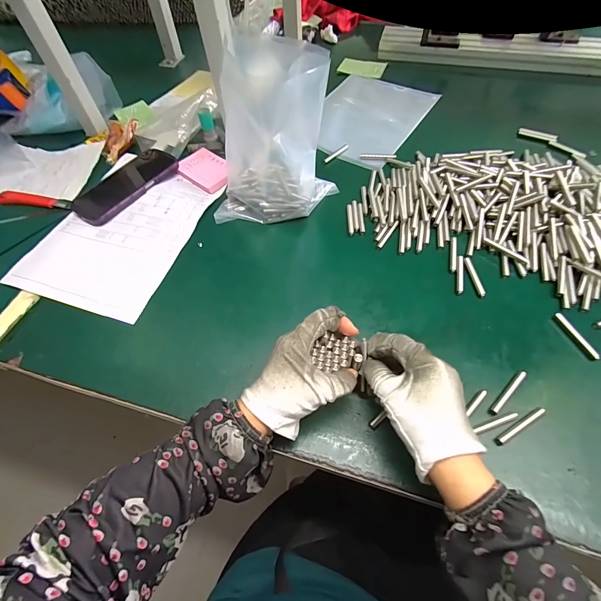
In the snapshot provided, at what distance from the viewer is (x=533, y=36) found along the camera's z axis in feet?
2.471

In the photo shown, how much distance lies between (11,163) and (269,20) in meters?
0.686

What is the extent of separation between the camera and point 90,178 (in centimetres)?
57.2

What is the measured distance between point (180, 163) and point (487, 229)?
19.32 inches

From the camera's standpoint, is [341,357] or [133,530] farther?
[341,357]

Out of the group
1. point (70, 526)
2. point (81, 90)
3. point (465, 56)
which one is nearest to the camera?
point (70, 526)

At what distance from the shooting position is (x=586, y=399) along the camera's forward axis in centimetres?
34.0

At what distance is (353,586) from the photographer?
0.380 m

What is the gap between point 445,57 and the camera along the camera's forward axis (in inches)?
29.61

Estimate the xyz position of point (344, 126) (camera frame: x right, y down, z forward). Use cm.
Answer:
(8.1, -32.2, 62.5)

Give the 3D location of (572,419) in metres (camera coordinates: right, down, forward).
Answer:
(0.263, 0.115, 0.327)

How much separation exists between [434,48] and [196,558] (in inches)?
54.29

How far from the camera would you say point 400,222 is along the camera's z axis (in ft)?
1.554

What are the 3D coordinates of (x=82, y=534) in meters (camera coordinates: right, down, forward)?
(-0.150, 0.162, 0.233)

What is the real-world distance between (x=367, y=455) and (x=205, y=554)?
33.94 inches

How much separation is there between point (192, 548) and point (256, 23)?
4.488 feet

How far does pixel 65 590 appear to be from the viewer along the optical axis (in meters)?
0.218

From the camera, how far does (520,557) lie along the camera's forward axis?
0.210m

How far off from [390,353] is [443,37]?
0.803 m

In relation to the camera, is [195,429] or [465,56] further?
[465,56]

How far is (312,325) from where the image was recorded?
30.6 centimetres

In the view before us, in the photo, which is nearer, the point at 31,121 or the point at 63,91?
the point at 63,91

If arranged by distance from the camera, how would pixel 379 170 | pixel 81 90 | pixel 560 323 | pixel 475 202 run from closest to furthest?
1. pixel 560 323
2. pixel 475 202
3. pixel 379 170
4. pixel 81 90
